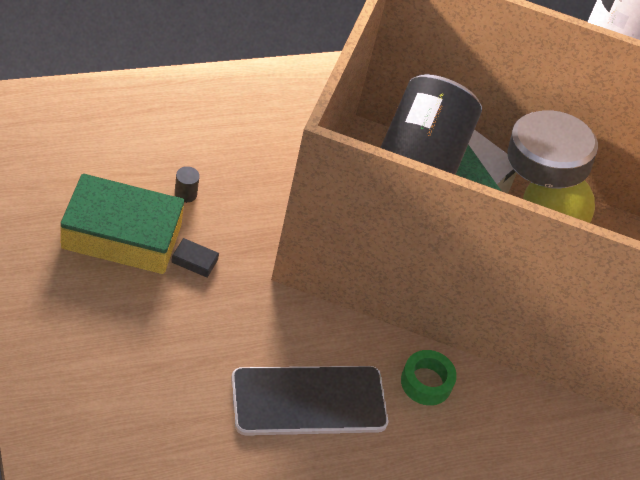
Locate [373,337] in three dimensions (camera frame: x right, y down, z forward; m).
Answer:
(0.052, 0.094, 1.185)

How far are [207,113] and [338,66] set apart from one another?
0.279 meters

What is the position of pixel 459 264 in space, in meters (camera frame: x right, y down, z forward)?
(0.125, 0.022, 1.099)

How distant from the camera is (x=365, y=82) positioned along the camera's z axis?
132.0 cm

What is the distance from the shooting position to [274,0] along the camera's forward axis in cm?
262.0

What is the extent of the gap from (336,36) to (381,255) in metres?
1.522

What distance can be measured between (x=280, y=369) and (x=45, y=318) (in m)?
0.224

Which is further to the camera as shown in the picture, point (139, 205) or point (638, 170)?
point (638, 170)

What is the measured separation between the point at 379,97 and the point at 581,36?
9.50 inches

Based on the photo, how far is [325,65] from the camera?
4.611ft

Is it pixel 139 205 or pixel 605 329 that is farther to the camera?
pixel 139 205

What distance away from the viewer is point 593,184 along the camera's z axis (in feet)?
4.337

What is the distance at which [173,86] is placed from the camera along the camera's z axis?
4.420 ft

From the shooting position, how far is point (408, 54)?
1.272 m

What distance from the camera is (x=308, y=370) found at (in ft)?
3.743

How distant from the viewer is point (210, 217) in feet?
4.080

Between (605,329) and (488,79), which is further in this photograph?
(488,79)
